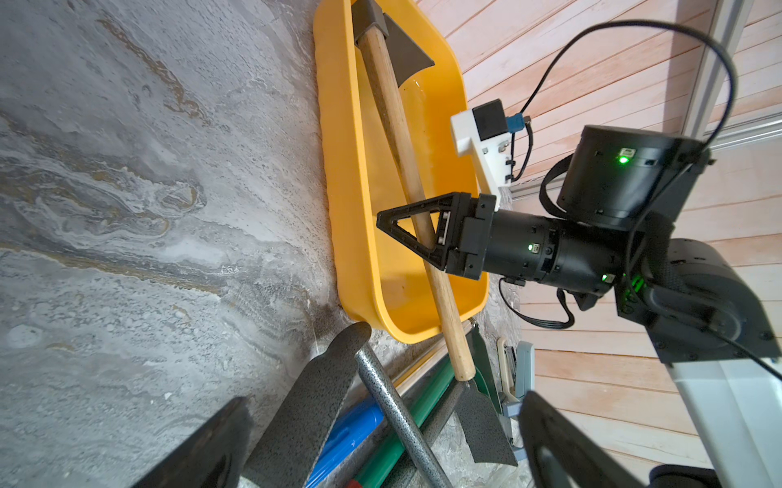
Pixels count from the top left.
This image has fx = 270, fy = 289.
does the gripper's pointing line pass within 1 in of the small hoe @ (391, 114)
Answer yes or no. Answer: No.
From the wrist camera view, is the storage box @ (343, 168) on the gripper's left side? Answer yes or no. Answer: Yes.
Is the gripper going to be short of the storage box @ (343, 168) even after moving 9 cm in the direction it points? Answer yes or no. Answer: Yes.
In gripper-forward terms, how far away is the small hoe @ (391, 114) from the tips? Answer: Along where the gripper points, the separation between its tips and the small hoe @ (391, 114) is 22.2 cm.
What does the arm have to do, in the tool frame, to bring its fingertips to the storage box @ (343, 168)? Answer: Measured from the fingertips in the end effector's frame, the storage box @ (343, 168) lies 3.6 cm to the left, 3.8 cm up and 18.9 cm forward.
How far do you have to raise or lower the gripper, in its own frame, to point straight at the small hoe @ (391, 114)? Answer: The TCP, moving up or down in the gripper's frame to center on the small hoe @ (391, 114), needs to go 7.9 cm up.
